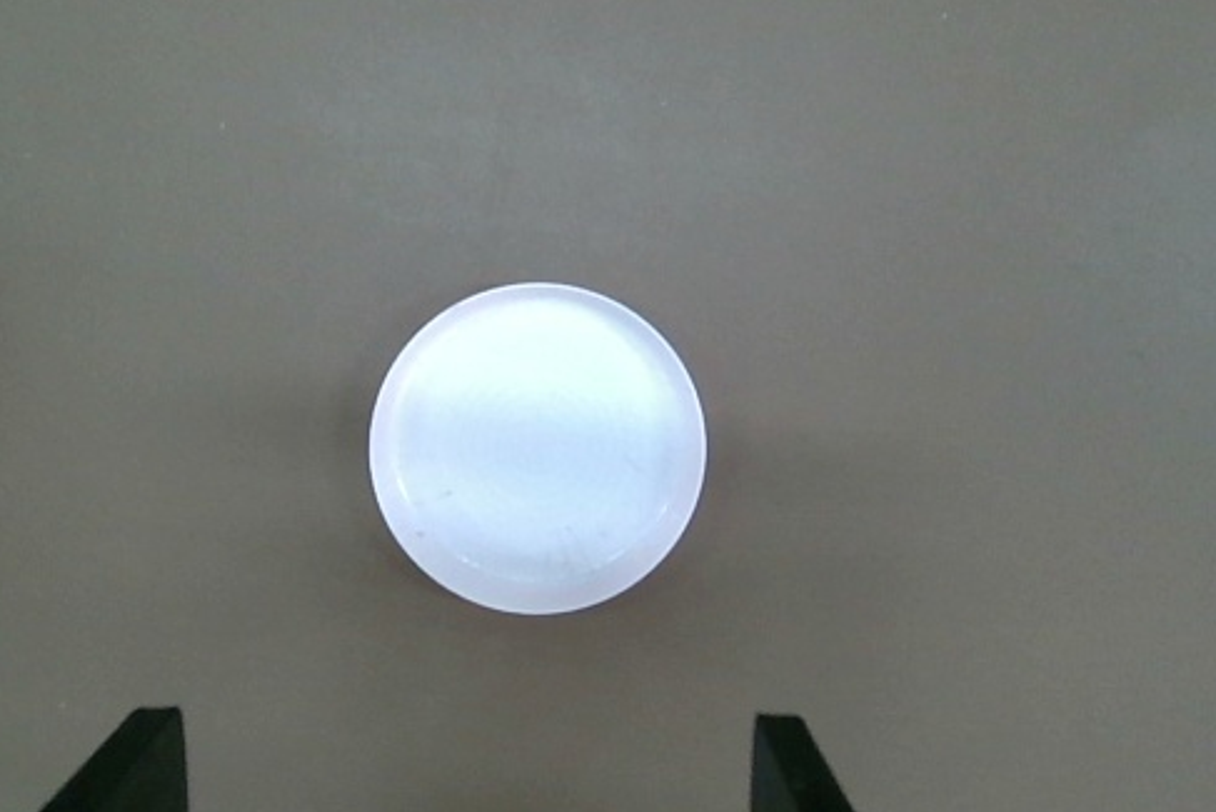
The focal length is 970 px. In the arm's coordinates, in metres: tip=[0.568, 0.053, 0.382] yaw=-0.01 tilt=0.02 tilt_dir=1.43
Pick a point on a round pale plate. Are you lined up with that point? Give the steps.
Round pale plate: at (540, 418)
Going straight down, the gripper lands at: (516, 425)
Error right in the picture ~ 0.014 m
Error up in the picture ~ 0.003 m
Picture right, in the arm's axes = (cos(yaw), sin(yaw)) = (cos(-0.01), sin(-0.01)) = (1.000, -0.010)
Picture up, in the arm's axes = (-sin(yaw), cos(yaw)) = (0.010, 1.000)
Move = error right * picture right + error up * picture up = 0.014 * (1.000, -0.010) + 0.003 * (0.010, 1.000) = (0.014, 0.003) m
New position = tip + move = (0.568, 0.053) + (0.014, 0.003) = (0.582, 0.056) m
Length of the move = sqrt(0.014**2 + 0.003**2) = 0.014 m
Lined up (within 0.02 m)? 0.014 < 0.02, so yes
